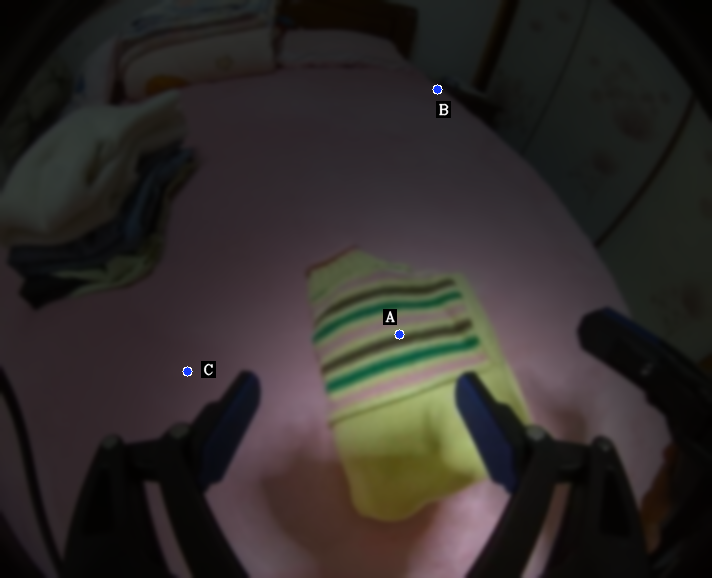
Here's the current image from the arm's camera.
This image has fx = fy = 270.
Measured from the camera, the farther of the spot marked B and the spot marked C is the spot marked B.
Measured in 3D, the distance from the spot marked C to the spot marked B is 1.248m.
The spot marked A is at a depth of 0.194m.
